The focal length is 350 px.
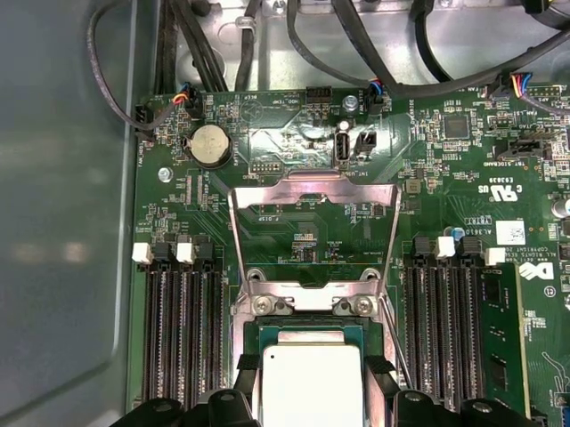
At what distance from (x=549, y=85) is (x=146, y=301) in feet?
0.74

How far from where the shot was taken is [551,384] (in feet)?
0.52

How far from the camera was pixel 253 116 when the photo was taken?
18.1 cm

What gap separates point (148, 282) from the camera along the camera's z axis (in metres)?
0.17

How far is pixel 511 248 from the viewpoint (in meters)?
0.17

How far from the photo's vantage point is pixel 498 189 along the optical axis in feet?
0.55

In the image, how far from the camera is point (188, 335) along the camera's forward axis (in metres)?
0.17

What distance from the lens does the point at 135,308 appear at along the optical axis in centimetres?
17.1

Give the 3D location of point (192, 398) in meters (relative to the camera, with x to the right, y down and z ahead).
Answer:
(-0.043, 0.084, 0.164)

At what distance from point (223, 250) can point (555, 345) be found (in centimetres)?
16.0

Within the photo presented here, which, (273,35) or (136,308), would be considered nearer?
(136,308)

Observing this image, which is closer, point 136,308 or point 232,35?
point 136,308

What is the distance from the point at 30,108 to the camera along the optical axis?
0.12 meters

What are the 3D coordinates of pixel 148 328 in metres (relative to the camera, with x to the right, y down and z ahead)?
(-0.065, 0.053, 0.168)

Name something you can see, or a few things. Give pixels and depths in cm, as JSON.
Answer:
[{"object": "cpu cover", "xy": [312, 189], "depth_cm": 12.9}]

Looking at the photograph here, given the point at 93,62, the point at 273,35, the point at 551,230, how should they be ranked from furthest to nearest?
the point at 273,35
the point at 551,230
the point at 93,62

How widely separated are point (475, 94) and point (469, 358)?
0.417 ft

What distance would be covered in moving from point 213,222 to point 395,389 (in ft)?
0.36
